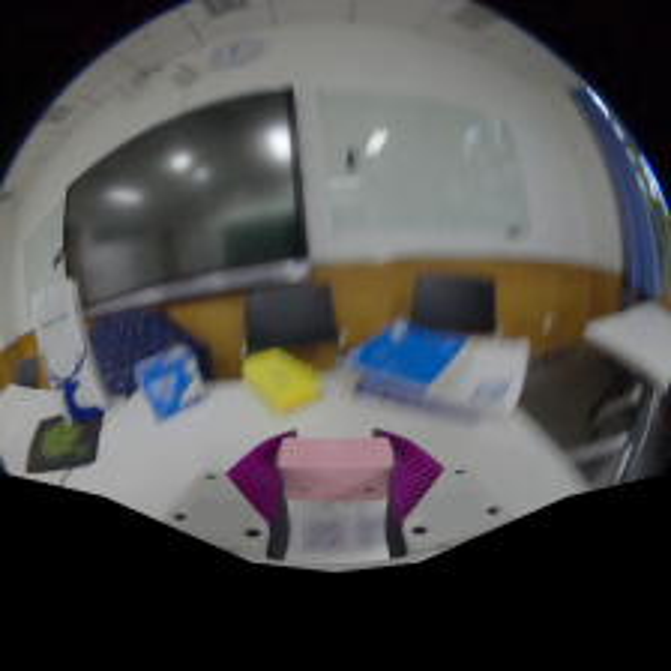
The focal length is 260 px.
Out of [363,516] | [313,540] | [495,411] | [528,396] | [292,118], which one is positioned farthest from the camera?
[528,396]

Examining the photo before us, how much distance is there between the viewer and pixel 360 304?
1.489 metres

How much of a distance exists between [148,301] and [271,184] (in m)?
0.960

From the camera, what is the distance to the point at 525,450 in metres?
0.233

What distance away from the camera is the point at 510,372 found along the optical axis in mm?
351

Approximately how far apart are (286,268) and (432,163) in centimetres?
107.4

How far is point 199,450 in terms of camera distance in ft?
0.984

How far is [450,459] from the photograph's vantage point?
25.8 centimetres

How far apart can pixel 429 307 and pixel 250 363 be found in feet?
3.154

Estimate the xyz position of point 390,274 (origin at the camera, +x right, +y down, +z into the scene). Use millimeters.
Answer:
(315, -345, 1451)

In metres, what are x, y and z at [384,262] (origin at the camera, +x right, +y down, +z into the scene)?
(0.277, -0.408, 1.424)

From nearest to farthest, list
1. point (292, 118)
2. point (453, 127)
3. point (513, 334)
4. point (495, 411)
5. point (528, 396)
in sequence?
1. point (495, 411)
2. point (292, 118)
3. point (453, 127)
4. point (528, 396)
5. point (513, 334)

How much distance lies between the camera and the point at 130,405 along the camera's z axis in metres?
0.399

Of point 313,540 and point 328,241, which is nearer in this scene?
point 313,540

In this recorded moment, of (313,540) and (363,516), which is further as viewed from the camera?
(363,516)

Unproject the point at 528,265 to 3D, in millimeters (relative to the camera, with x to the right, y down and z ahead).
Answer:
(1444, -519, 1511)

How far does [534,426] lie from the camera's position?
117.0 centimetres

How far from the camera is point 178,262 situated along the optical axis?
1199mm

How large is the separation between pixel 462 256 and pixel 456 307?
52.8 centimetres

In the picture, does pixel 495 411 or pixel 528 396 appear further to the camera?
pixel 528 396

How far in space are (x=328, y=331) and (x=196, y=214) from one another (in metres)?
0.933

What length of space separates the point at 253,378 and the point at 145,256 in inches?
51.11

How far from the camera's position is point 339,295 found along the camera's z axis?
4.786ft
